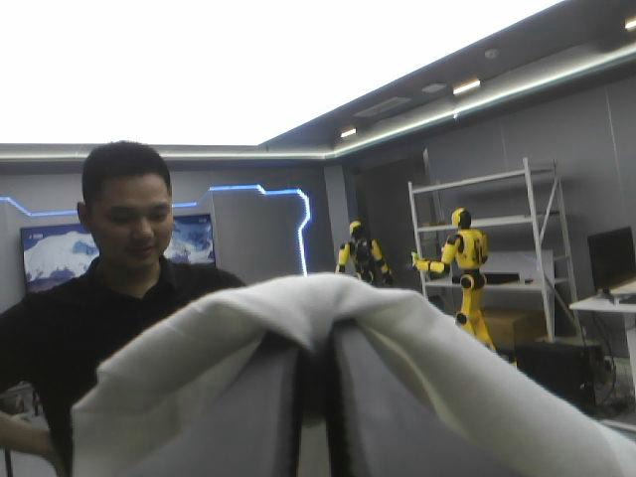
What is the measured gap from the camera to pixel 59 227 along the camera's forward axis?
4.84 meters

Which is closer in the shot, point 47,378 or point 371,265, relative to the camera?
point 47,378

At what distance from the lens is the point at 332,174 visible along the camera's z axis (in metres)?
6.80

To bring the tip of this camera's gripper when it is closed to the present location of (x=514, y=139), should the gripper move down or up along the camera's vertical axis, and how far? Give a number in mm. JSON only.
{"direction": "up", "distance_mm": 779}

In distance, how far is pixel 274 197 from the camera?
244.39 inches

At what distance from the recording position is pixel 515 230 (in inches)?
196.24

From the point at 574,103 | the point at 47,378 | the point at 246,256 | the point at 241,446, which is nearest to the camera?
the point at 241,446

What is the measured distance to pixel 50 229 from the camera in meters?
4.80

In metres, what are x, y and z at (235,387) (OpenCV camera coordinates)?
(-0.013, 0.029, 0.082)

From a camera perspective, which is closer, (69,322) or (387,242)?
(69,322)

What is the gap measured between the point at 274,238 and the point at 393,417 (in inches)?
236.18

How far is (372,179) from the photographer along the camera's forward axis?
6.56 metres

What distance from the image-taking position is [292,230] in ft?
20.39

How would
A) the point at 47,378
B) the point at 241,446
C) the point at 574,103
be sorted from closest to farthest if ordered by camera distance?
1. the point at 241,446
2. the point at 47,378
3. the point at 574,103

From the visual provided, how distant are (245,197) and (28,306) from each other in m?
5.06

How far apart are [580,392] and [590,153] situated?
7.035 ft

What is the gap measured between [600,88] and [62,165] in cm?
507.5

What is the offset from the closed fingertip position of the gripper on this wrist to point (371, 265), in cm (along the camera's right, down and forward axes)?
(62.3, 53.3, 521.8)

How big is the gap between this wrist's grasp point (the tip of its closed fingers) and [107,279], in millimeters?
971

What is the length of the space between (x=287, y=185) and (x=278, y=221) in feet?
1.70

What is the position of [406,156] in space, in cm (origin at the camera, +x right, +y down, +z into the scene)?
(114.6, -70.9, 604.9)

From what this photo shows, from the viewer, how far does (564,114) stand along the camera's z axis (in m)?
4.56

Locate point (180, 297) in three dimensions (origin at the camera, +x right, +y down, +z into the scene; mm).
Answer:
(-283, 178, 1044)

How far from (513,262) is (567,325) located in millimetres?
780

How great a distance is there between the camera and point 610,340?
413.8 centimetres

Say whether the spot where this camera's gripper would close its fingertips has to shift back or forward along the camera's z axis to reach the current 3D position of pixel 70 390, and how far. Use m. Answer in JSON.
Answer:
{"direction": "forward", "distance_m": 0.800}

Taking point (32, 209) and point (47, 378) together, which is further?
point (32, 209)
